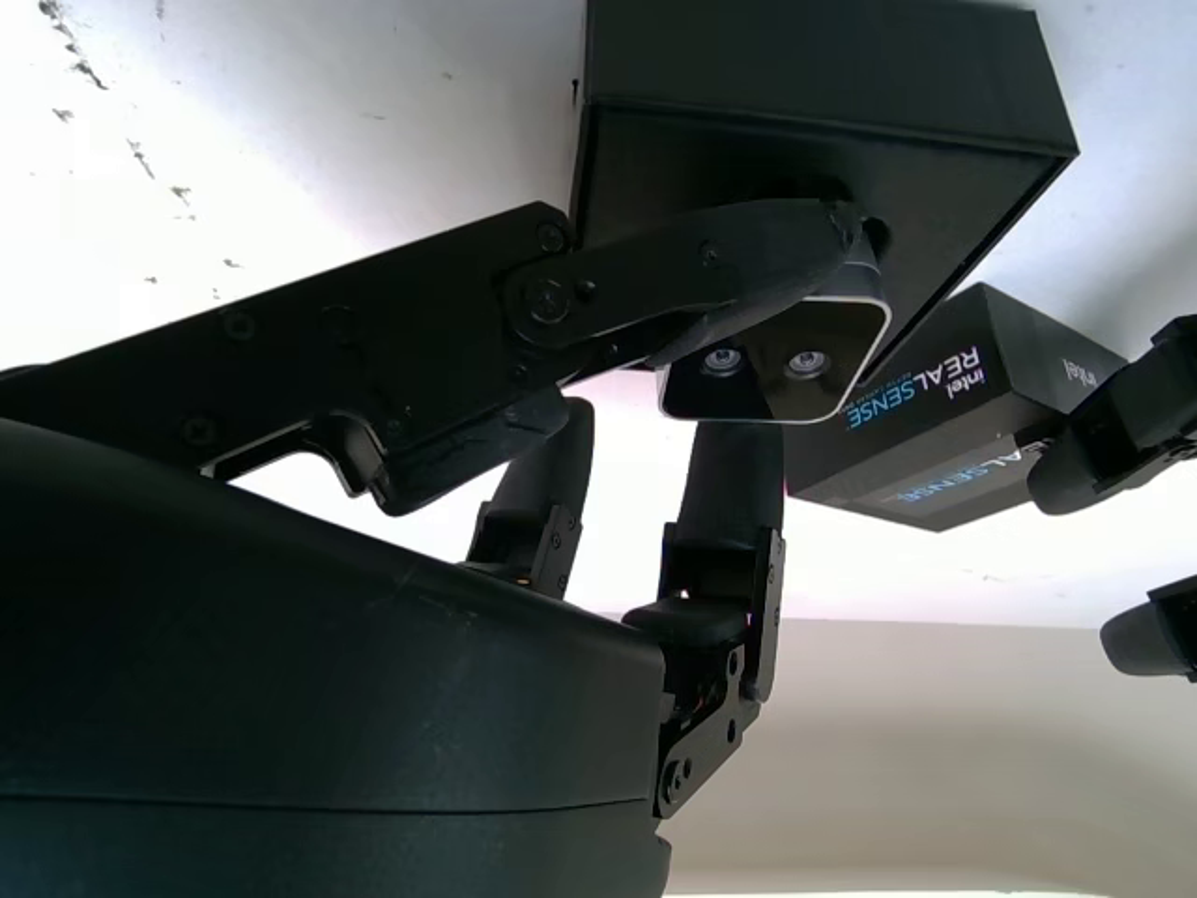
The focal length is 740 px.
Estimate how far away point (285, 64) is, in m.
0.15
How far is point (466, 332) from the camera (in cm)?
8.4
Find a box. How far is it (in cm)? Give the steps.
Pixel: (932, 448)
Edge pixels: (849, 509), (1073, 331)
Size in the image = √((1073 - 849)² + (509 - 331)²) = 286 px
Actual size ≈ 9.5 cm
Depth = focal length × actual size / size in the image = 740 × 9.5 / 286 = 24.6 cm
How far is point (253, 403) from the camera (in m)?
0.07
